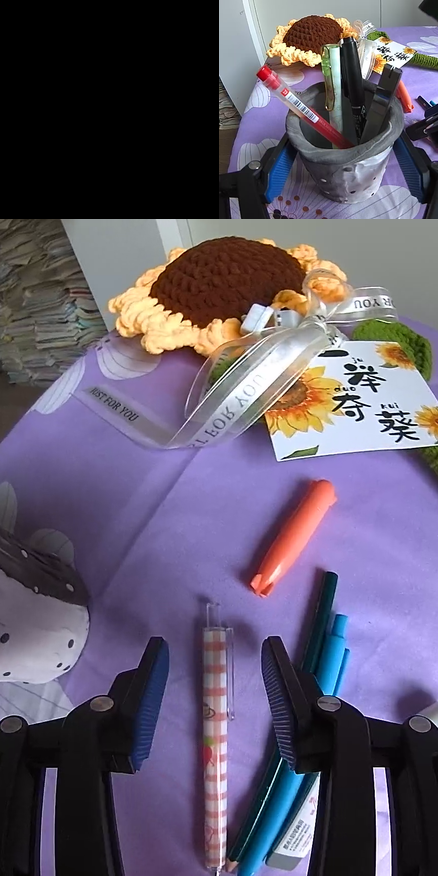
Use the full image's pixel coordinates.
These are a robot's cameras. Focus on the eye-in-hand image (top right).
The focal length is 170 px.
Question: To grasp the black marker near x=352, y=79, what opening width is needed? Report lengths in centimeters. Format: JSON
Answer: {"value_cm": 1.4}

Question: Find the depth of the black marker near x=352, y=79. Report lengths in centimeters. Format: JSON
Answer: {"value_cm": 11.0}

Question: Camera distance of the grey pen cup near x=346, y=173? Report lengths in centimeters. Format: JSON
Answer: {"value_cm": 8.4}

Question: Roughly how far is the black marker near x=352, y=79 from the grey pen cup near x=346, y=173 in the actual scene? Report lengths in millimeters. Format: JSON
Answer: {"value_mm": 58}

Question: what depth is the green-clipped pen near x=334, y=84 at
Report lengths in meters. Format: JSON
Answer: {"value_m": 0.108}

